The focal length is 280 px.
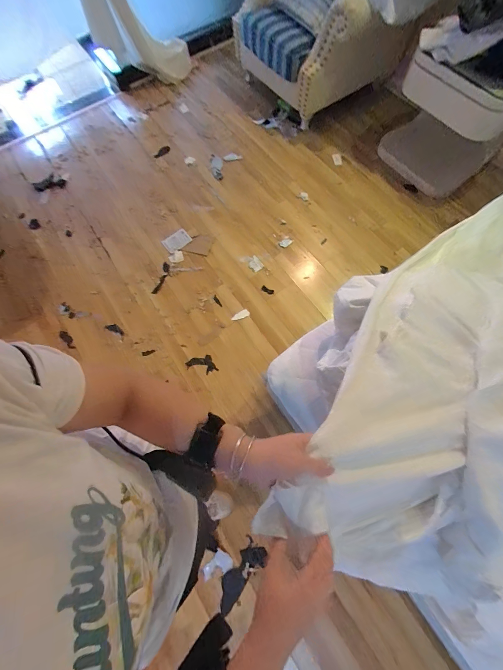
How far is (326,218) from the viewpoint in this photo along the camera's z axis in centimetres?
184.1

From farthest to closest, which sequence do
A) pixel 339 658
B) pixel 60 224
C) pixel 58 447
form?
pixel 60 224 → pixel 339 658 → pixel 58 447

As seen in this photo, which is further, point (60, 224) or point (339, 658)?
point (60, 224)

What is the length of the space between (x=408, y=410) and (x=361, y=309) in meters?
0.342

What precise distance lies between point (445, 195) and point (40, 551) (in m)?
2.505

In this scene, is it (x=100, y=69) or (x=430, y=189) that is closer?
(x=100, y=69)

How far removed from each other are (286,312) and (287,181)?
99.3 cm

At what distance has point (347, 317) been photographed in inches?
31.95

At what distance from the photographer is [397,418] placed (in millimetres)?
482

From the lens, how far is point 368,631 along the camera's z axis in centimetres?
111.2

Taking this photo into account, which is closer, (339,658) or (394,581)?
(394,581)

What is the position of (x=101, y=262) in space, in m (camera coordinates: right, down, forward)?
(-0.842, -0.404, 1.576)

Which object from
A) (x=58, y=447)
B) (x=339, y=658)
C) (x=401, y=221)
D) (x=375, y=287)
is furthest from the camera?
(x=401, y=221)

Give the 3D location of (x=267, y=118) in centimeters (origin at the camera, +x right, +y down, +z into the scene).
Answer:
(11.5, -160.4, 208.4)

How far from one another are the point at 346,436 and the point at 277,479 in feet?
0.406

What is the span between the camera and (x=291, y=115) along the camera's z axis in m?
2.126

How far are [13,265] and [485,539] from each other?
210.7 cm

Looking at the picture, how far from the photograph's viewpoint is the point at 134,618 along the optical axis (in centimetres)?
22.8

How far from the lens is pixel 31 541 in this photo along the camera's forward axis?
7.21 inches

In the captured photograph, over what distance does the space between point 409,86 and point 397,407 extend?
213.0 centimetres

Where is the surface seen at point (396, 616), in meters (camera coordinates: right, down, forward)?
(0.568, 1.101, 1.099)

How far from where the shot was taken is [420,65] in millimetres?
1523

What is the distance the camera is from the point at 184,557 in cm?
43.7
